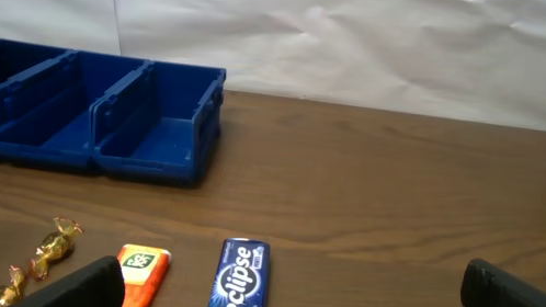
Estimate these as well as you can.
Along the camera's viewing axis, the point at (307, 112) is 58 cm out.
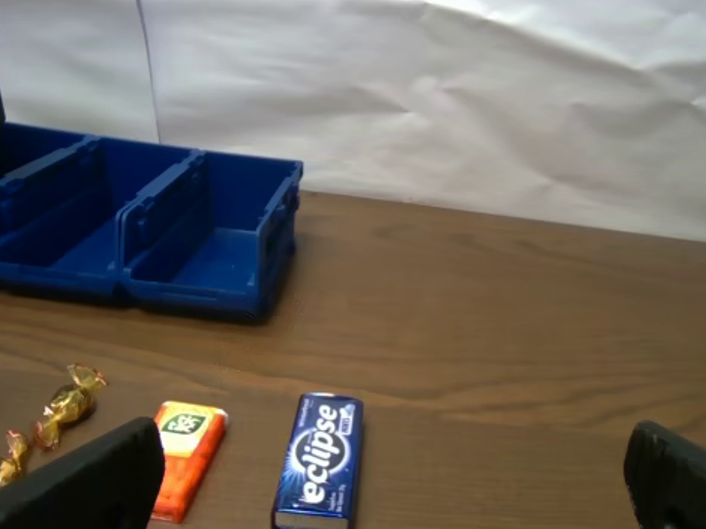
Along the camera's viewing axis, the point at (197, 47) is 54 cm out.
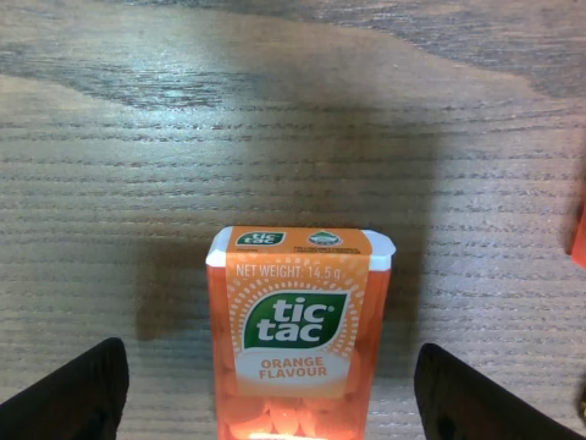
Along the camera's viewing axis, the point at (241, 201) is 9 cm out.
